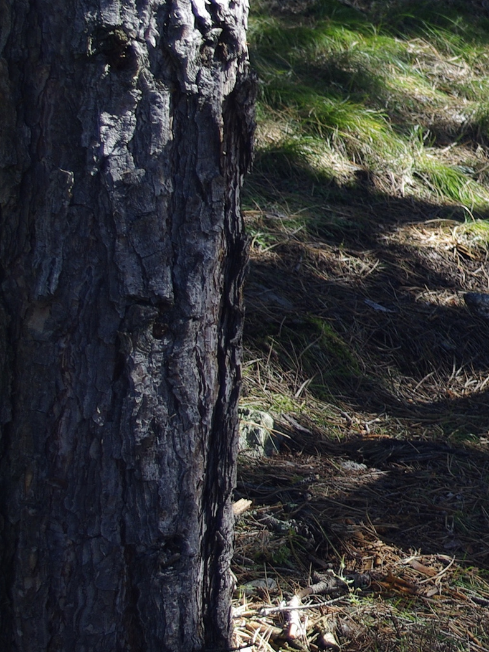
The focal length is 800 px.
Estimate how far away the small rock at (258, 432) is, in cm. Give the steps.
Edges: (258, 410), (258, 457)
Real size ≈ 20.3 cm
Size in pixels = 457 − 410 = 47 px
Distance from the camera = focal length × real size / size in pixels = 800 × 20.3 / 47 = 345.5 cm
